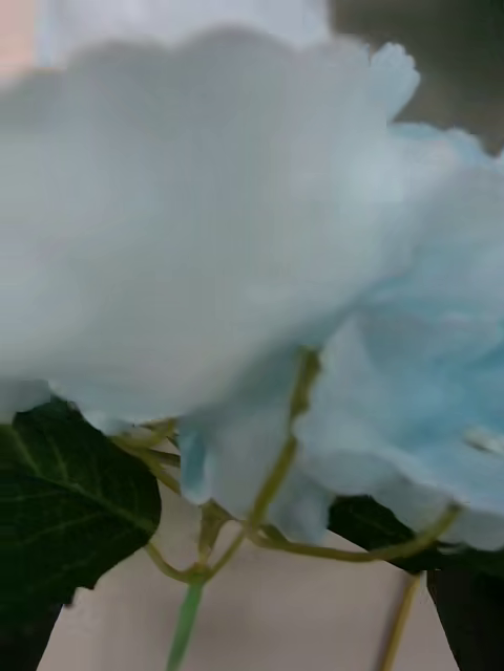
1. Range to the surface at (x=483, y=43)? Report lengths in centimetres. Number only.
13
2. Pick the farther one: the surface at (x=38, y=452) or the surface at (x=307, y=652).
surface at (x=307, y=652)
3. what is distance of the surface at (x=396, y=39) to the camera
Report lengths in centimetres. Number only.
13
4. The surface at (x=227, y=618) — depth? Report lengths in centimetres. Number only.
14
5. Camera-to-surface at (x=371, y=607) range? Report lengths in centimetres. Number only.
14
6. How far would I have to move to get from the surface at (x=76, y=494) to the surface at (x=483, y=43) in a straight line? Report lengths in centimetres. Number only.
17
7. In this picture, how far from the camera is the surface at (x=76, y=494)? Report lengths in centimetres. Number only.
9
8. How long would a straight line from the surface at (x=307, y=652) to the surface at (x=38, y=452) be? Report lengths in centimetres. Number only.
12
